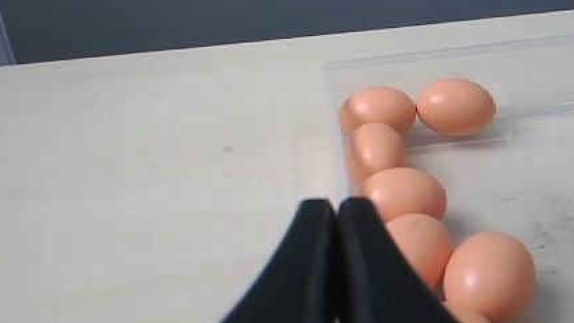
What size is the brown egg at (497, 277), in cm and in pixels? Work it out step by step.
Physical size ≈ 4.2 cm
Opposite edges: (451, 256), (532, 293)
Size in pixels = √((532 − 451)² + (293 − 256)²) = 89 px
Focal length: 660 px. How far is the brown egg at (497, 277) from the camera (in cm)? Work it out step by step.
Depth = focal length × physical size / size in pixels = 660 × 4.2 / 89 = 31.1 cm
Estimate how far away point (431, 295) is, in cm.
8.4
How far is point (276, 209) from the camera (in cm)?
44.7
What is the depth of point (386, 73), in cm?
50.0
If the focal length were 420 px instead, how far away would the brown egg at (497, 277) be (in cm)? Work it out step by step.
Depth = focal length × physical size / size in pixels = 420 × 4.2 / 89 = 19.8 cm
